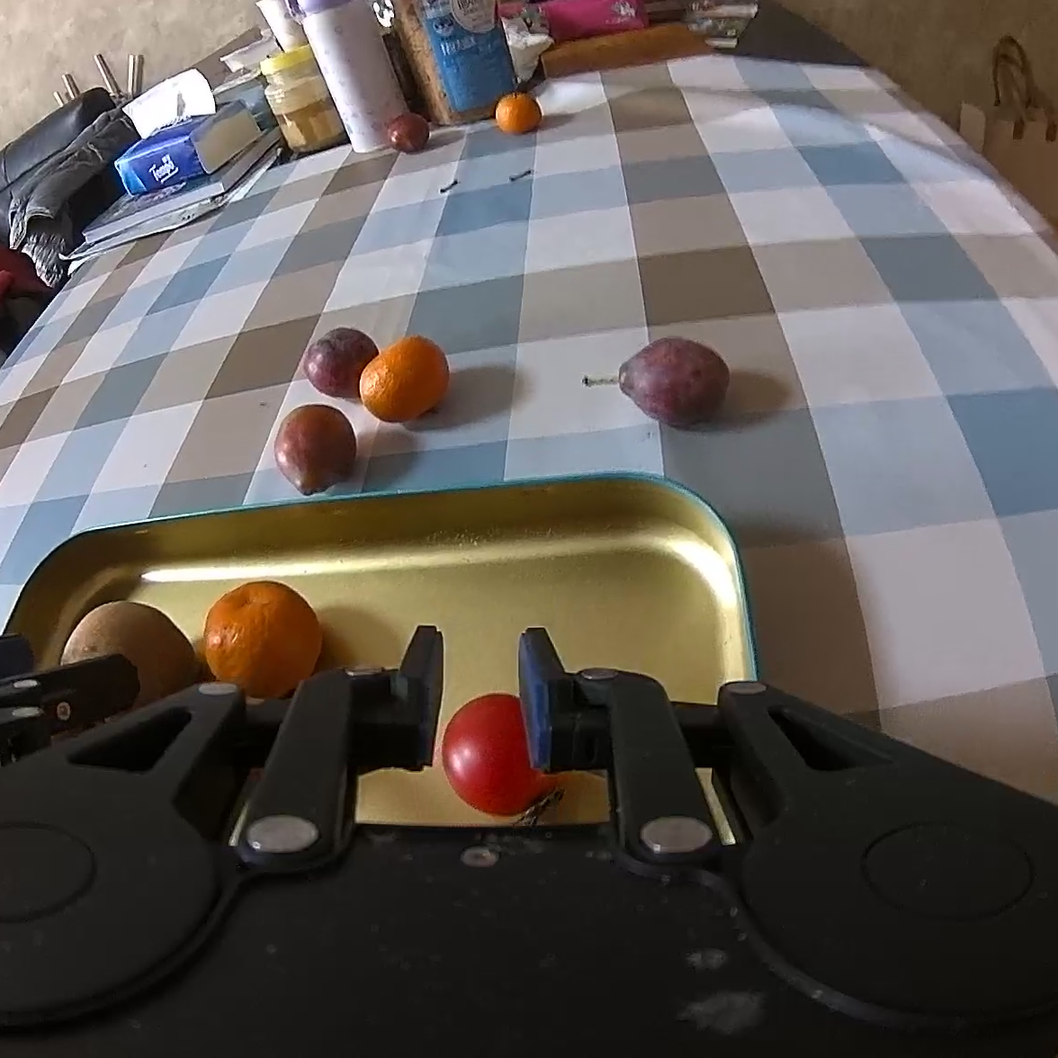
object width the small orange mandarin @ (x=408, y=377): 1.6in.
real distance the small orange mandarin @ (x=408, y=377) to the round red tomato-like fruit @ (x=483, y=743): 6.4in.
farther of the round red tomato-like fruit @ (x=483, y=743) and the small orange mandarin @ (x=408, y=377): The small orange mandarin.
